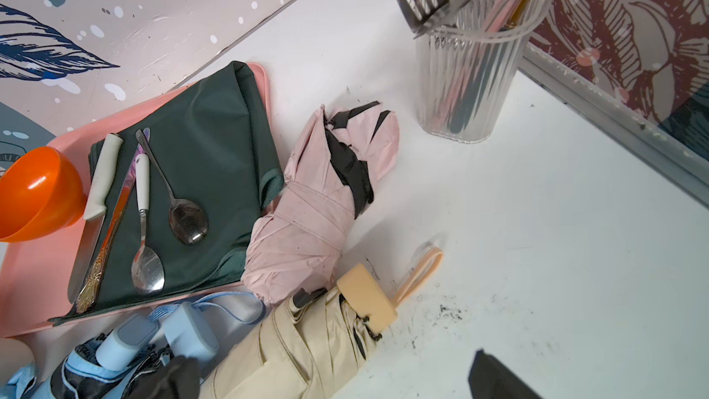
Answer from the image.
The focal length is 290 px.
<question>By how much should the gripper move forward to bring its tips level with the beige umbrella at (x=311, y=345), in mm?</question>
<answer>69 mm.</answer>
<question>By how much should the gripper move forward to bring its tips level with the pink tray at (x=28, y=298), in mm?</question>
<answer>197 mm.</answer>
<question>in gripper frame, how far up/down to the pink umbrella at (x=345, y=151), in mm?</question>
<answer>Up: 23 mm.</answer>
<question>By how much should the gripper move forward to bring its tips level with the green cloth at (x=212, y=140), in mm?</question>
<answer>270 mm.</answer>
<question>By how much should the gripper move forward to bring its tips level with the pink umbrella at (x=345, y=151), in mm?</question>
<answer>158 mm.</answer>
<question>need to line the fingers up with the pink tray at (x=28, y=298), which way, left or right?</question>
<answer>Left.</answer>
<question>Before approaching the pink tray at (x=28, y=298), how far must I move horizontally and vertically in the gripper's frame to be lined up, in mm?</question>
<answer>Left: 369 mm / down: 160 mm.</answer>
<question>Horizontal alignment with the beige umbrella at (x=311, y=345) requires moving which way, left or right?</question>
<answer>Left.</answer>
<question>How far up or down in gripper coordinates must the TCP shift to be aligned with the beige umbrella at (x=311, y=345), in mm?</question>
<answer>Down: 75 mm.</answer>
